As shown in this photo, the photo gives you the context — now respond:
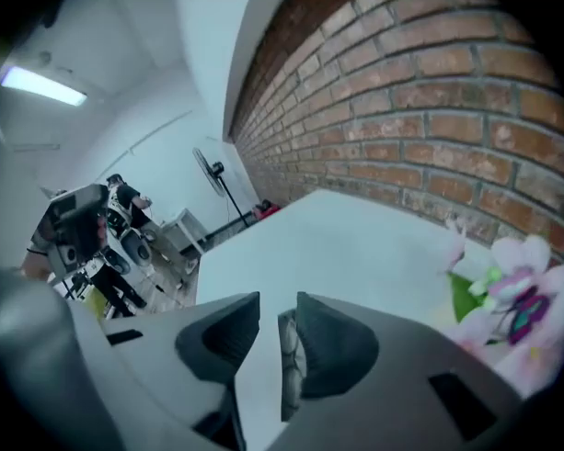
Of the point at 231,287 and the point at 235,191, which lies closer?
the point at 231,287

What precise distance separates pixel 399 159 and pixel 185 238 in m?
2.885

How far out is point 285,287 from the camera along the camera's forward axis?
11.24 inches

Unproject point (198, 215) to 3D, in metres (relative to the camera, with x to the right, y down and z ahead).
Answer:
(-1.484, -0.176, 2.241)

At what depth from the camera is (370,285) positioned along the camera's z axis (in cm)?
21.7

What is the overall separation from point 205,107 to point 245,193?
1582 mm

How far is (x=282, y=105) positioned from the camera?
516 millimetres

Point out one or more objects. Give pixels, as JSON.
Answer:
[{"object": "case", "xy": [288, 359]}]

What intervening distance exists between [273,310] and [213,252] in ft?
1.203

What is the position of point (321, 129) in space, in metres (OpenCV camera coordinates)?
(0.141, -0.342, 0.422)

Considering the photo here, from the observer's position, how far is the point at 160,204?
6.303 ft

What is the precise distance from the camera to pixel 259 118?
0.775 metres

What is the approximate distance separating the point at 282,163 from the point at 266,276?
2.475 ft

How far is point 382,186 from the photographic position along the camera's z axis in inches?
13.38

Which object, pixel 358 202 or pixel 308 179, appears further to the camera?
pixel 308 179

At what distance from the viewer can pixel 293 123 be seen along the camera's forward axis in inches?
20.90

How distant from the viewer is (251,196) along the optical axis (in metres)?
2.437

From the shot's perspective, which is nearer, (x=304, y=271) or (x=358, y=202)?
(x=304, y=271)
